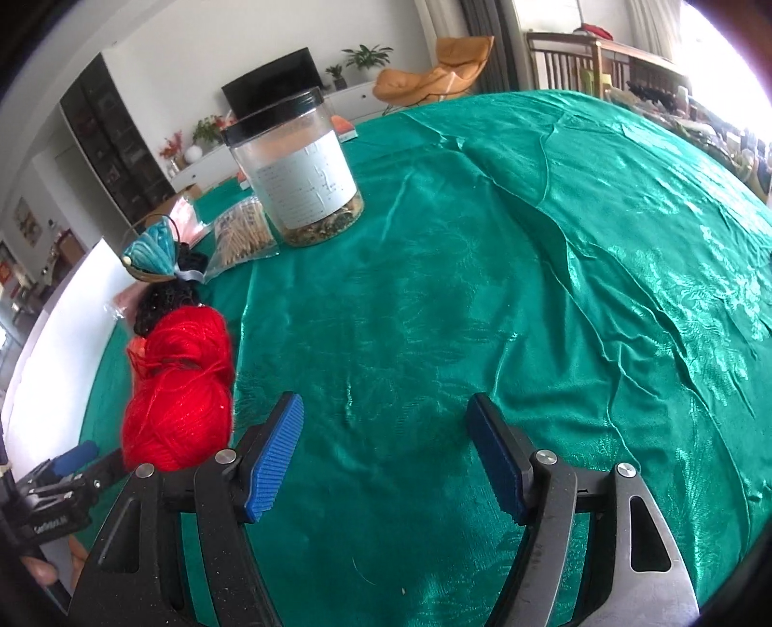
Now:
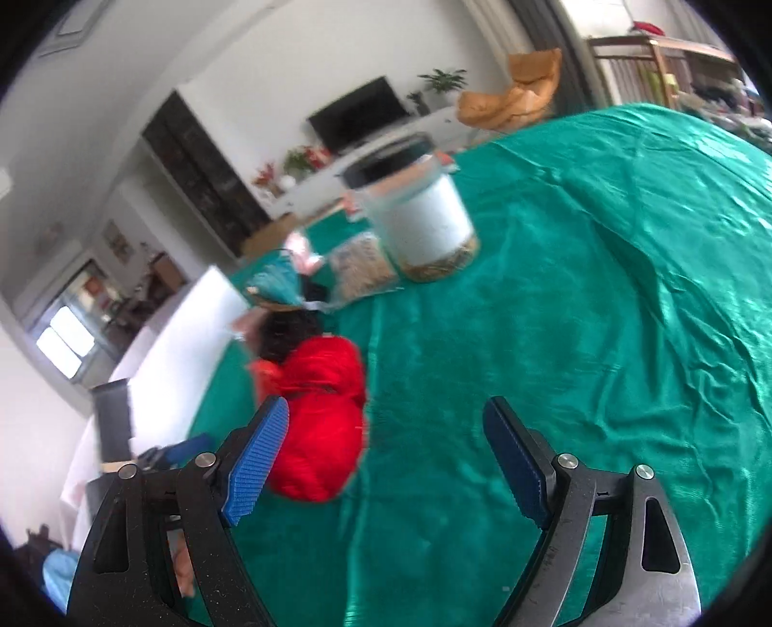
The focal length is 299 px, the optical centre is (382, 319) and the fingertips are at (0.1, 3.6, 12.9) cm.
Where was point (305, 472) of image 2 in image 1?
[163, 461]
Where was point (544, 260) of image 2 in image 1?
[435, 222]
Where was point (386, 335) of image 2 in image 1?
[258, 304]
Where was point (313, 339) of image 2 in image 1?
[178, 310]
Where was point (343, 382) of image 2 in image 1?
[205, 356]
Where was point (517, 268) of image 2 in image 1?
[402, 229]
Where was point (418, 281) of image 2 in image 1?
[296, 245]
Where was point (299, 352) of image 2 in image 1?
[163, 324]
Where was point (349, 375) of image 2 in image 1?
[213, 348]
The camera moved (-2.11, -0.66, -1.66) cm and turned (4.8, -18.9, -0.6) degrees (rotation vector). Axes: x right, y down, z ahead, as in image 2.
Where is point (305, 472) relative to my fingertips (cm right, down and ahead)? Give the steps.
Match in image 1: (163, 461)
Lens distortion: too large to triangulate
Depth ≈ 12.3 cm
Right of the camera ≈ -3.6 cm
Down from the camera ≈ 7.2 cm
From the fingertips = (right, down, depth) - fingertips = (-3.6, 7.2, 12.3) - (0.1, 3.6, 12.9) = (-3.7, 3.6, -0.6) cm
Between the fingers? no
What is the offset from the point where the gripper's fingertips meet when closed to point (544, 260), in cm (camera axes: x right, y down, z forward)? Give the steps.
Match in image 1: (435, 222)
Lens distortion: too large to triangulate
Depth ≈ 19.5 cm
Right of the camera ≈ 12.1 cm
Down from the camera ≈ -4.4 cm
From the fingertips = (right, down, depth) - fingertips = (12.1, -4.4, 19.5) - (0.1, 3.6, 12.9) = (12.0, -8.0, 6.6) cm
Between the fingers? no
